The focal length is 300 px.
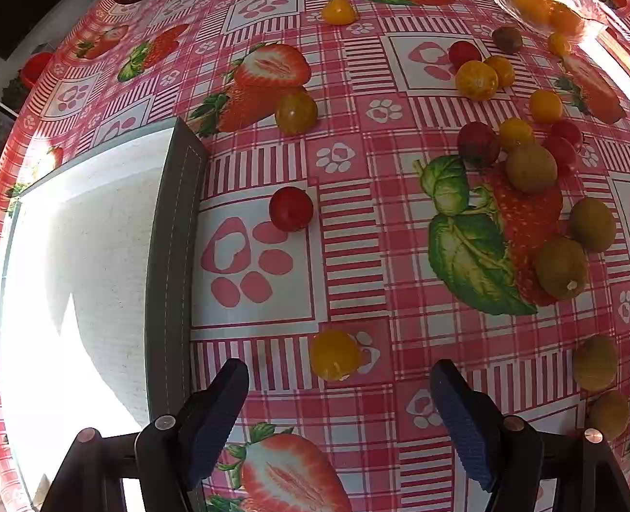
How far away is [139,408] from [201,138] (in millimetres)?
162

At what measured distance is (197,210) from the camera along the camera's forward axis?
15.2 cm

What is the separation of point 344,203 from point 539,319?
0.356ft

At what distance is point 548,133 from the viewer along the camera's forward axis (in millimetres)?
127

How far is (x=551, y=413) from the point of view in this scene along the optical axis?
3.68 inches

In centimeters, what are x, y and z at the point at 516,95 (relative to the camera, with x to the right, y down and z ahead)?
(12.3, -10.6, 13.7)

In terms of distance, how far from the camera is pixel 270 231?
14.2 centimetres

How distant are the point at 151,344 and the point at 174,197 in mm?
67

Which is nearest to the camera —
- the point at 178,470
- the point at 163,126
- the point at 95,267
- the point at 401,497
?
the point at 178,470

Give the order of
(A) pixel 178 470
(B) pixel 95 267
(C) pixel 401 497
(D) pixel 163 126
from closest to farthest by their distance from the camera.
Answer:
(A) pixel 178 470, (C) pixel 401 497, (D) pixel 163 126, (B) pixel 95 267

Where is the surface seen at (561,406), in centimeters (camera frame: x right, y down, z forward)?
(11.8, 7.0, 9.3)

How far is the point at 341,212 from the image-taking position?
13.7cm

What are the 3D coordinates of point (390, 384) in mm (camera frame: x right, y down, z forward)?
(31, 54, 114)

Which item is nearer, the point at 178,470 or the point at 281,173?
the point at 178,470

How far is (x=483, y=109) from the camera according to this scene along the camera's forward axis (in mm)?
138

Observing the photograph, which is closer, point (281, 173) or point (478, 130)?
point (478, 130)

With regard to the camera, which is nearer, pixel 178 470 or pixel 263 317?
pixel 178 470

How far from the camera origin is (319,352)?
0.355 ft

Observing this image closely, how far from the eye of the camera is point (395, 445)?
10.7 centimetres

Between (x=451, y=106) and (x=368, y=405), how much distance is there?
161 millimetres

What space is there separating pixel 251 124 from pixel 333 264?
3.87 inches

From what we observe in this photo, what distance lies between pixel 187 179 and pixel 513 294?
167mm

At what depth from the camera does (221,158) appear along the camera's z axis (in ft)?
0.521
